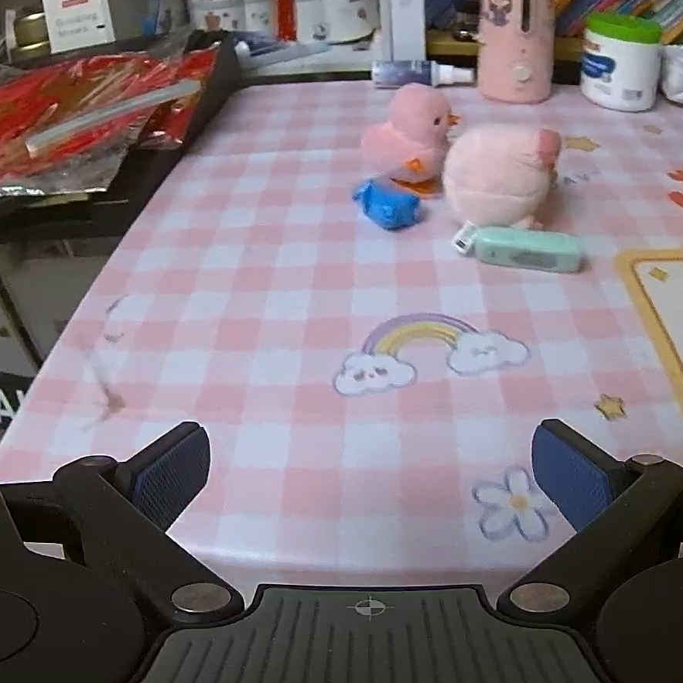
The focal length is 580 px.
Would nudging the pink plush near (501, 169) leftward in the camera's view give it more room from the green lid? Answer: Yes.
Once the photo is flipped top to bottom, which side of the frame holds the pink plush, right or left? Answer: Right.
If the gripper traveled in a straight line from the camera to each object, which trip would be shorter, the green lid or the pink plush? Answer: The pink plush.
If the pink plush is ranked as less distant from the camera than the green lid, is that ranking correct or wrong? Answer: Correct.
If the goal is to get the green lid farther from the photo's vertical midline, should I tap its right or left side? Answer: Left.
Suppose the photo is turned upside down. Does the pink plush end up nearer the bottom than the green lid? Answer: No.
